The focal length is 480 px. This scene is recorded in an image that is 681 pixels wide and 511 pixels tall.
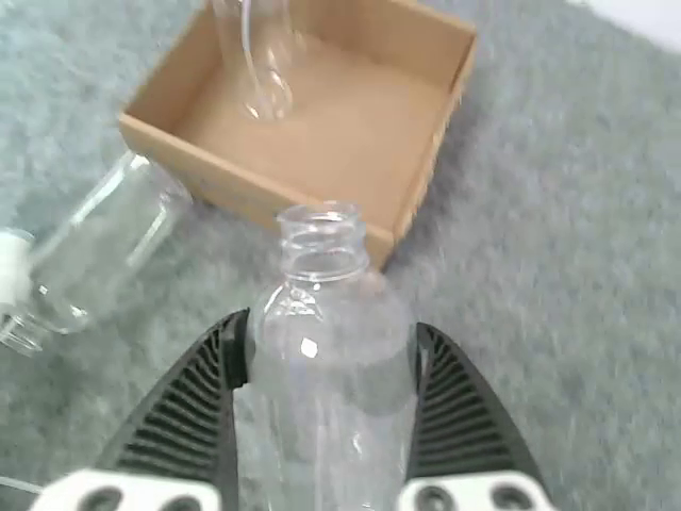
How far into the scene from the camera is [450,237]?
324 mm

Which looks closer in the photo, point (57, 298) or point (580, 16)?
point (57, 298)

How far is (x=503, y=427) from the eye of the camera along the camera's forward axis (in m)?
0.093

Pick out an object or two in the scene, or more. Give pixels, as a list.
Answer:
- uncapped bottle (324,267)

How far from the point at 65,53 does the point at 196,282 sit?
22.4 centimetres

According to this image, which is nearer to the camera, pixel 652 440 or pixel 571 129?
pixel 652 440

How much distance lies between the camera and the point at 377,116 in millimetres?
363

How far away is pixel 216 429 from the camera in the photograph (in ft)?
0.312

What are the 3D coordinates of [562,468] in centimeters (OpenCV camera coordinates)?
(11.4, 11.5, 26.0)

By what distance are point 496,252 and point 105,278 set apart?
9.64 inches

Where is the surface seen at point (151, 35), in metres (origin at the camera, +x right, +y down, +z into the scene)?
(-0.158, -0.176, 0.384)

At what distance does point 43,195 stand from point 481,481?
0.326 metres

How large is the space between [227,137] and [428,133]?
148 mm

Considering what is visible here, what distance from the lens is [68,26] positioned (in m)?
0.379

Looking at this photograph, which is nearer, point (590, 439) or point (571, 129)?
point (590, 439)

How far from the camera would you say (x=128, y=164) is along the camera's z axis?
12.60 inches

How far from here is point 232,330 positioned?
0.124 metres

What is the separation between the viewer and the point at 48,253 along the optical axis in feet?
0.949
